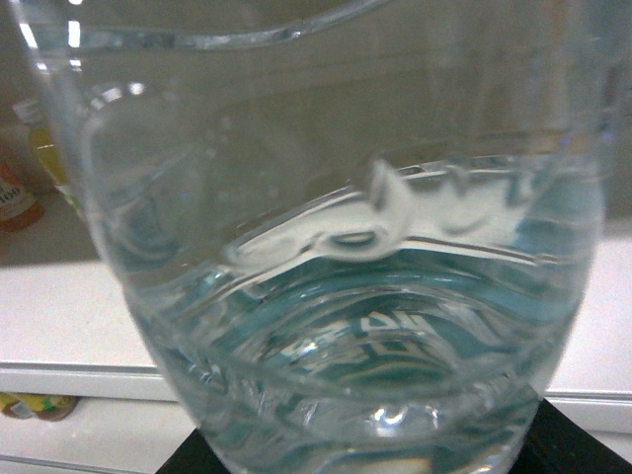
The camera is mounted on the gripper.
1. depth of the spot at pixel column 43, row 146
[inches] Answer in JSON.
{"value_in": 14.4}
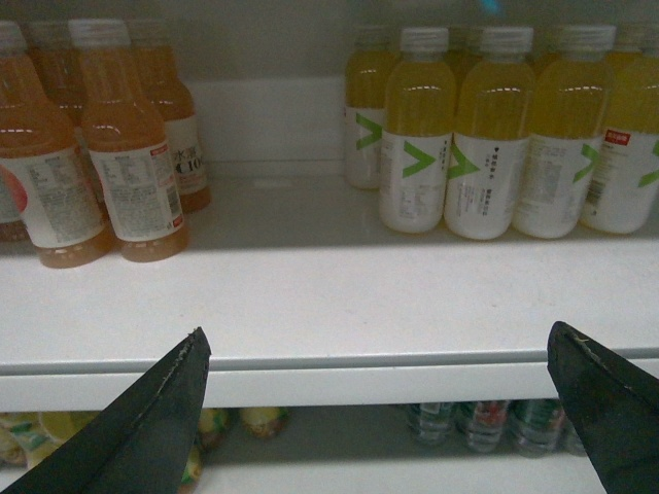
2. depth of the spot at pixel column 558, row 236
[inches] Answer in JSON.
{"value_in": 16.0}
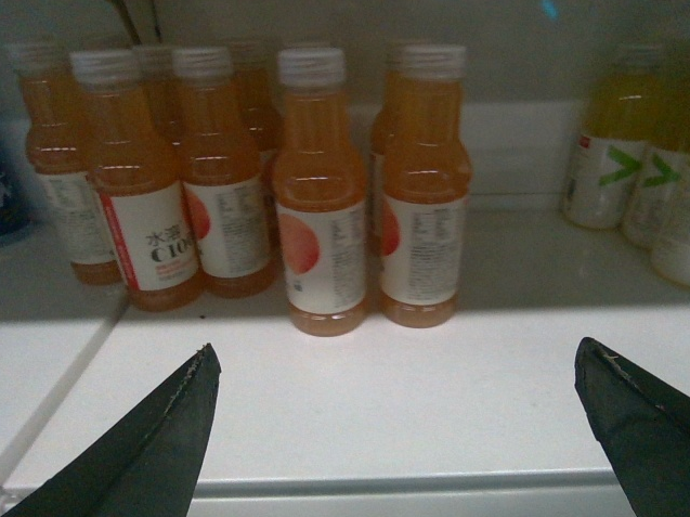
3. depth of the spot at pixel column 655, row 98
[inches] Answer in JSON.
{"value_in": 15.6}
